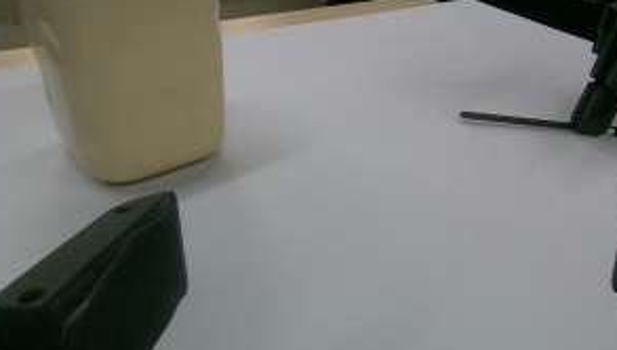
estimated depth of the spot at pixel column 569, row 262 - 237 mm.
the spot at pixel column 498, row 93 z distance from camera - 409 mm.
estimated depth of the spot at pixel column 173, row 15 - 232 mm.
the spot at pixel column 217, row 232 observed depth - 246 mm.
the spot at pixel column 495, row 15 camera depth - 616 mm.
